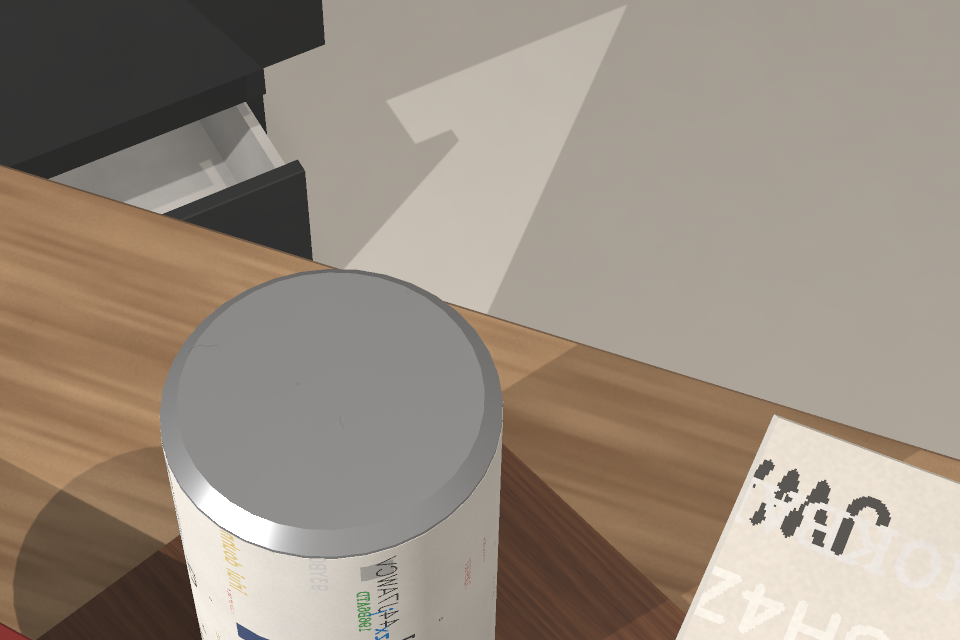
Q1. Estimate how far from the lens the can seen at [337, 463] is.
a: 212.3 cm b: 45.2 cm c: 460.0 cm d: 98.0 cm
A1. b

Q2. How much more depth does the point at [95, 116] have than the point at [506, 447]?
a: 70.9 cm b: 111.6 cm
A2. a

Q3. Find the depth of the point at [465, 354].
a: 46.8 cm b: 88.1 cm
A3. a

Q4. distance from camera to the point at [274, 435]?
a: 45.6 cm b: 27.4 cm
A4. a

